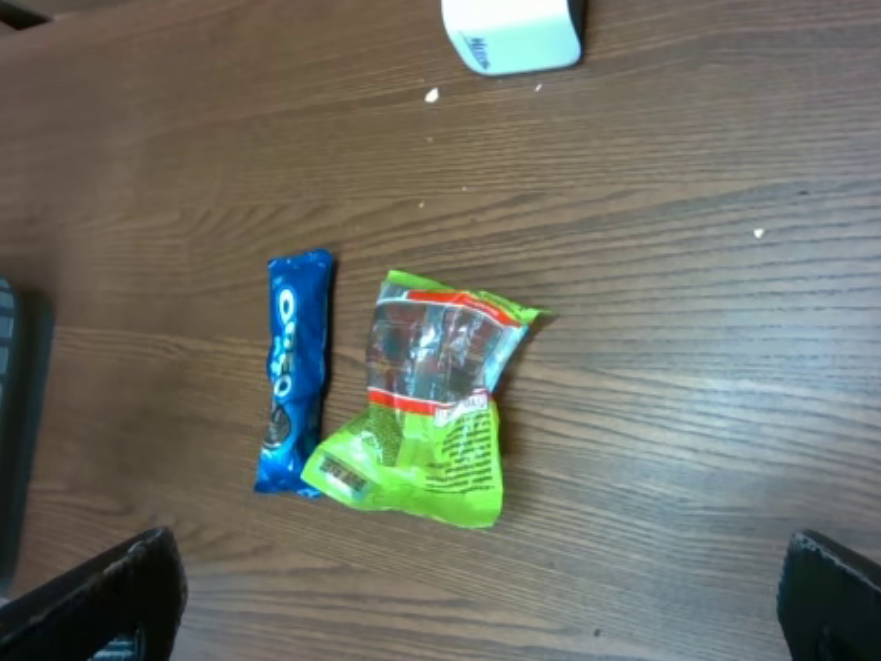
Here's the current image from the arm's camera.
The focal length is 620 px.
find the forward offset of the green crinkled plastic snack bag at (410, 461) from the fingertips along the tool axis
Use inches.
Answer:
10.2 in
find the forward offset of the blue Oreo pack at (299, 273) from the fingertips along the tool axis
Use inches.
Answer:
15.6 in
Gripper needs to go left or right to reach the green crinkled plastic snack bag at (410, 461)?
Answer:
left
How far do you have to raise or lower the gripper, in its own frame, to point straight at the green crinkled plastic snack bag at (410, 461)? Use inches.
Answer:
down by 6.7 in
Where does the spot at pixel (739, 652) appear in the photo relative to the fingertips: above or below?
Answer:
below
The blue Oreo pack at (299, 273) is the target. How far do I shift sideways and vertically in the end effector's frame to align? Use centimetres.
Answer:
left by 14.4 cm / down by 8.7 cm
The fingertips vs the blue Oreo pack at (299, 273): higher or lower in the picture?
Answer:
lower
